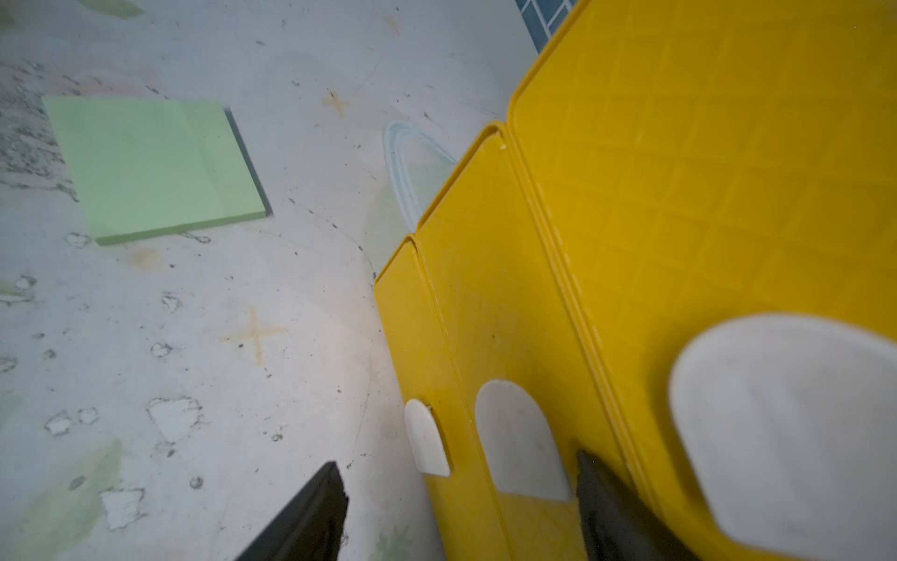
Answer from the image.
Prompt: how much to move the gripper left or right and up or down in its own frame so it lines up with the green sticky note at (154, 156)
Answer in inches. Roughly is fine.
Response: To center the green sticky note at (154, 156) on the tool axis, the gripper moves 7 inches left and 3 inches up.

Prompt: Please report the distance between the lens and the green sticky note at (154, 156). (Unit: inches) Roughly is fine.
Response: The green sticky note at (154, 156) sits about 7 inches away.

